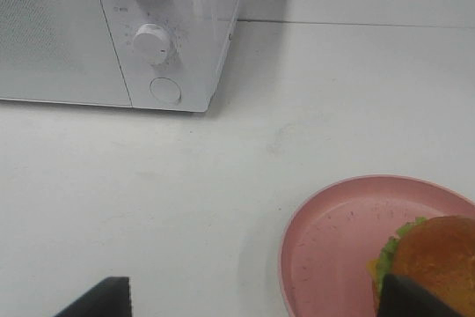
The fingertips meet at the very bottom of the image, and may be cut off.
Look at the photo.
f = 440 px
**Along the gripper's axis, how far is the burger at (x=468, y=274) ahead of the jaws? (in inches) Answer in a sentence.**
The burger at (x=468, y=274) lies ahead of the gripper tips, along the gripper axis, by 5.6 in.

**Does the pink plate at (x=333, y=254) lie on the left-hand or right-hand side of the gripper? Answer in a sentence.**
Horizontally, the pink plate at (x=333, y=254) is offset from the gripper to the right.

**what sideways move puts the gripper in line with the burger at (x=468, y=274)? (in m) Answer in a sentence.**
Seen from the wrist camera, the burger at (x=468, y=274) is offset from the fingertips by 0.140 m to the right.

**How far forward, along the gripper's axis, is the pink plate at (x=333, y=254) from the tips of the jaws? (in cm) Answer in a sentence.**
Depth-wise, along the approach, the pink plate at (x=333, y=254) lies in front of the fingers by 25.7 cm.

